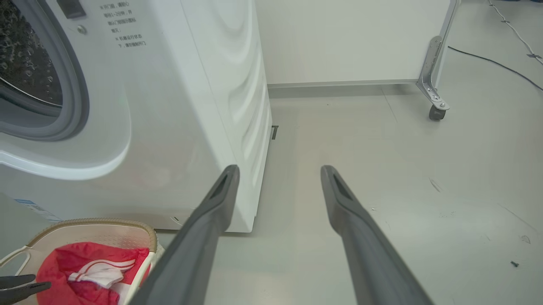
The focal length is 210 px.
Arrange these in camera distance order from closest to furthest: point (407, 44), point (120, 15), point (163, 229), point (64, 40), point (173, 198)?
point (120, 15) < point (64, 40) < point (173, 198) < point (163, 229) < point (407, 44)

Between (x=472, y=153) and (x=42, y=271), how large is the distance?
1043 mm

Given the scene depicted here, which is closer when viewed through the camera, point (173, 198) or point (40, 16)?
point (40, 16)

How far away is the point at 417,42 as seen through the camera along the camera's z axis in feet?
2.279

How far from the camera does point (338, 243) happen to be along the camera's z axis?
45.2 cm

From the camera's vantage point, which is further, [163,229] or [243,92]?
[163,229]

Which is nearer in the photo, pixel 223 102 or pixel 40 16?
pixel 40 16

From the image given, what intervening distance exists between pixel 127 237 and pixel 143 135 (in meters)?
0.267

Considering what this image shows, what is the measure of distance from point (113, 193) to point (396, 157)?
719 millimetres

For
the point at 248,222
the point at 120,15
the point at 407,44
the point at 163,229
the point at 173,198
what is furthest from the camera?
the point at 407,44

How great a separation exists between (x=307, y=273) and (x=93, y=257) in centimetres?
42.9

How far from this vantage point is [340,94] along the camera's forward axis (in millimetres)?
928

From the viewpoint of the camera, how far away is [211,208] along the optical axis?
8.0 cm

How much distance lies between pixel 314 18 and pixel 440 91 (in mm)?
617

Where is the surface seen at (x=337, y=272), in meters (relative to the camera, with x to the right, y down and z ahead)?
(0.142, 0.212, 0.409)

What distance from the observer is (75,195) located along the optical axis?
0.420 m

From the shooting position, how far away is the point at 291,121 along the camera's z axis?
2.720 ft

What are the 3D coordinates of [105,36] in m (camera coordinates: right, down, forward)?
(-0.153, -0.124, 0.191)

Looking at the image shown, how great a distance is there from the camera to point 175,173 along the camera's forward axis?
13.00 inches

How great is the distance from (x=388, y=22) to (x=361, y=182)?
0.554m

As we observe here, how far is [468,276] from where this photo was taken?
364mm

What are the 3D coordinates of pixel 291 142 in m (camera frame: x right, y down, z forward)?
(0.083, -0.088, 0.730)

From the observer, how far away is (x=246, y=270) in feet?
1.443
